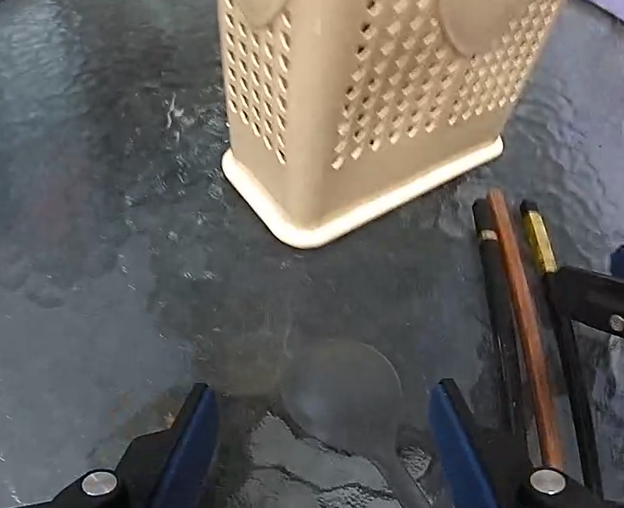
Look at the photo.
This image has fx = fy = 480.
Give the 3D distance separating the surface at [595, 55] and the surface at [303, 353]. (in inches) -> Close to 15.2 in.
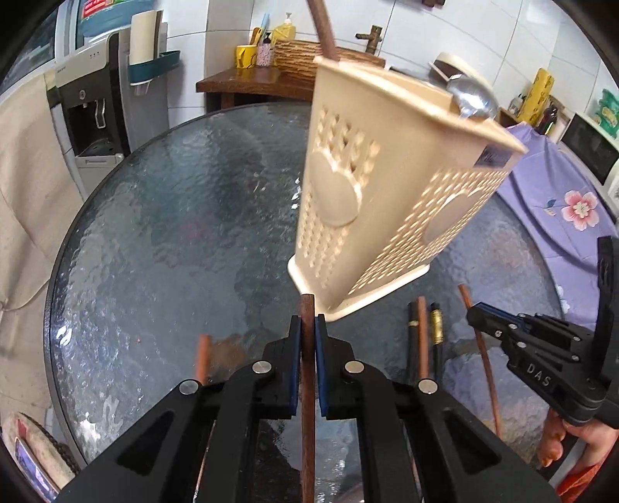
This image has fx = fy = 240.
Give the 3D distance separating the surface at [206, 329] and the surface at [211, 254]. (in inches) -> Close to 2.7 in.
